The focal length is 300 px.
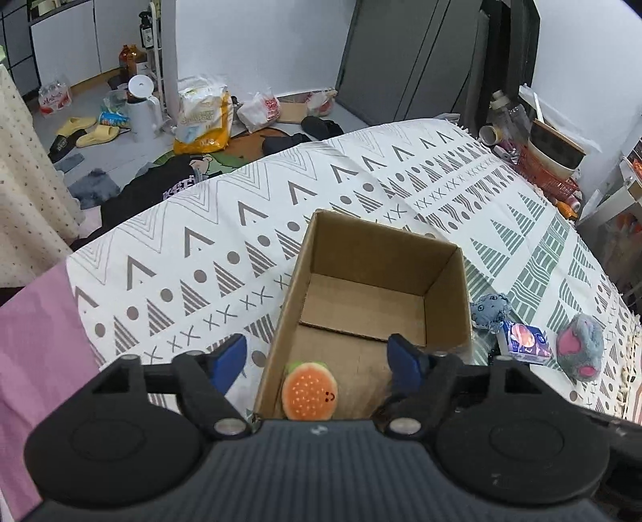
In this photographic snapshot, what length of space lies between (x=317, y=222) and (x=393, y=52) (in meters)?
1.30

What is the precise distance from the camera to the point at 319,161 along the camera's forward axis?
451 mm

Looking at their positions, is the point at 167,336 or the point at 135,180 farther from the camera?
the point at 135,180

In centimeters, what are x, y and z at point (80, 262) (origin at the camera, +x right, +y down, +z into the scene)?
(-30.1, -0.8, 29.0)

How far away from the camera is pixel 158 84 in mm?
1063

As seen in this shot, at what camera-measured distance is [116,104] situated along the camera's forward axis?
104.0 cm

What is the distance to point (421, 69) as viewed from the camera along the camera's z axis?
1.04 meters

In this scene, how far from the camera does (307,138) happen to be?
1.16 meters

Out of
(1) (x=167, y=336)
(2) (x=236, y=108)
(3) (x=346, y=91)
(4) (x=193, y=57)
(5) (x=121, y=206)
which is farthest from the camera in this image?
(3) (x=346, y=91)

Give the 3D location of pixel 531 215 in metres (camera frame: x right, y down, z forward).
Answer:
(0.429, -0.105, 0.485)

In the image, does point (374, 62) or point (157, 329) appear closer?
point (157, 329)

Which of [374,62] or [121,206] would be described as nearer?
[121,206]

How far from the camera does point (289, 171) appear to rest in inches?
16.74

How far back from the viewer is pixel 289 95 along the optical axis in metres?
1.32

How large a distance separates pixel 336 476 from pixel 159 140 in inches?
54.38

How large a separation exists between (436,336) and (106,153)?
1.40 meters

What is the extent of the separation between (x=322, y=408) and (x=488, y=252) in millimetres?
344

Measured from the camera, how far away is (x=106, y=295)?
0.28 meters

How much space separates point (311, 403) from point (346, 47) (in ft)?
5.45

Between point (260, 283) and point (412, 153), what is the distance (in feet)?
1.25

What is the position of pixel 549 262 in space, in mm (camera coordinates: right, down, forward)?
(412, -11, 417)

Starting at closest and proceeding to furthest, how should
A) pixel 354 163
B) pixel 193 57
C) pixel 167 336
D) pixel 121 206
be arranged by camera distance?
1. pixel 167 336
2. pixel 354 163
3. pixel 121 206
4. pixel 193 57

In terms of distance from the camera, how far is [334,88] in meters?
1.46
